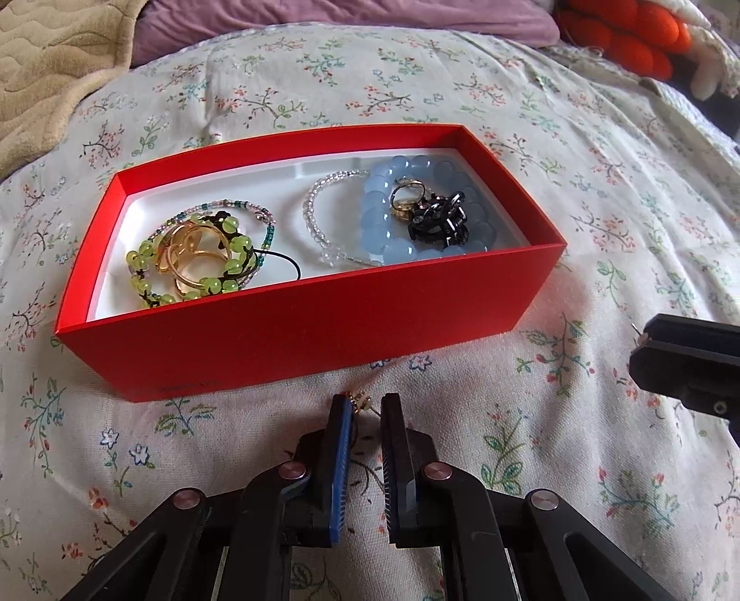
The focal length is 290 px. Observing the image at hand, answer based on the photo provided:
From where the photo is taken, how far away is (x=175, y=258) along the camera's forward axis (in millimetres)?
105

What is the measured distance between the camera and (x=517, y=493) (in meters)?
0.11

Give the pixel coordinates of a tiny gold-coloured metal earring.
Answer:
(360, 400)

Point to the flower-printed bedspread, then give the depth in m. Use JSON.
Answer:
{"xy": [577, 194], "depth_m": 0.208}

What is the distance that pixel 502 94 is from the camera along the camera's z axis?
283mm

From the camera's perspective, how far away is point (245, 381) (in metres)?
0.12

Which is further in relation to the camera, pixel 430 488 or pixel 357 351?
pixel 357 351

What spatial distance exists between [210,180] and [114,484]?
142 millimetres

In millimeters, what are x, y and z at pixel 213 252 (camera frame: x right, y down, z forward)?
(-55, -21, 110)

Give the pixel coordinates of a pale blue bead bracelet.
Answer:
[392,222]

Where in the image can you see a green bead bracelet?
(194, 259)

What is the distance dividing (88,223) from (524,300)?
27.1 cm

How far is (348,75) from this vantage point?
0.27 m

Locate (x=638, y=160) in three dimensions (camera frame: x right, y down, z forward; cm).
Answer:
(28.6, -16.1, 25.0)

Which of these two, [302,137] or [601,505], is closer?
[601,505]

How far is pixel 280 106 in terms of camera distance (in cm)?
24.3

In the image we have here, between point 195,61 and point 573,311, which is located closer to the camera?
point 573,311

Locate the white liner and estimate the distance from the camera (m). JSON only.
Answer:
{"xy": [277, 185], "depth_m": 0.144}

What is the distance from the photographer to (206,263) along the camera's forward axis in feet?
0.36

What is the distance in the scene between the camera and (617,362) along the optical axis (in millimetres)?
132

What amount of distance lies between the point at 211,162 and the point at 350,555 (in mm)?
172

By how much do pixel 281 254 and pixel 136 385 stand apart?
0.253ft
